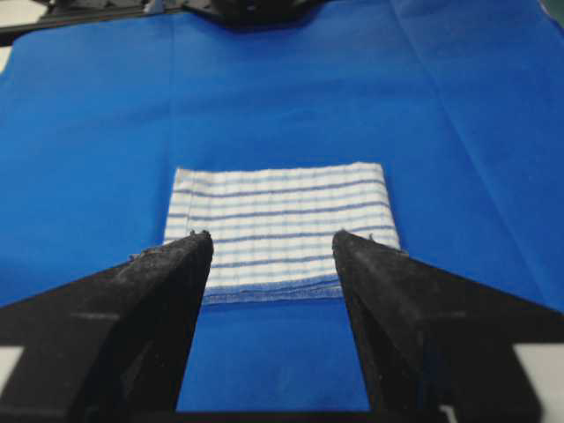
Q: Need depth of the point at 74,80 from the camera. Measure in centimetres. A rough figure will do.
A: 70 cm from the camera.
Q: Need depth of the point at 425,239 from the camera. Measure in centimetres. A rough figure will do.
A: 47 cm from the camera.
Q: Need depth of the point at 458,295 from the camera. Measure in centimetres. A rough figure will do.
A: 10 cm from the camera.
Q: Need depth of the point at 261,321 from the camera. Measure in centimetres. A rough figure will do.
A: 42 cm from the camera.
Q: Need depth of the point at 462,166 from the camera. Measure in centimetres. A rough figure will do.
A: 53 cm from the camera.
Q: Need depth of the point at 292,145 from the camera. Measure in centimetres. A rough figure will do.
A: 57 cm from the camera.
